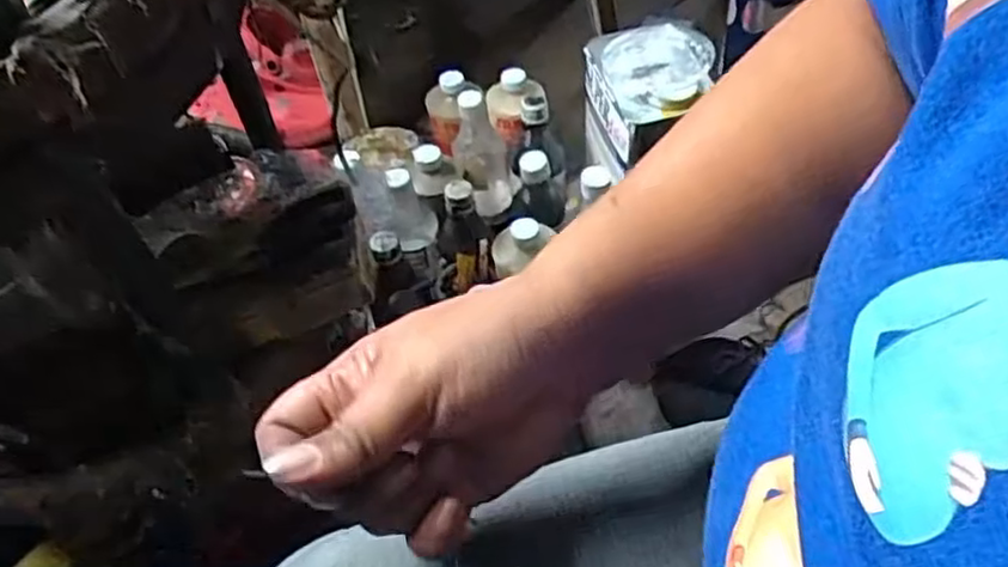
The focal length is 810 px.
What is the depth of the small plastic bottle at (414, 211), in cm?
87.2
